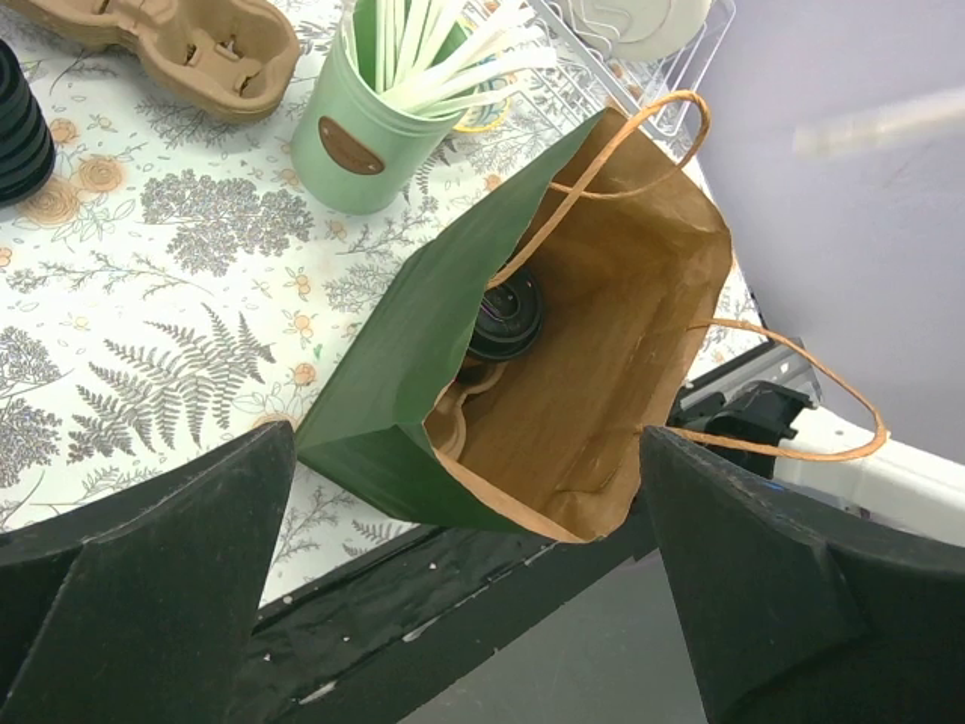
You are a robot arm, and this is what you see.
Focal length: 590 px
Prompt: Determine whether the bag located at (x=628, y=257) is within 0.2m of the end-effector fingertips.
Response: no

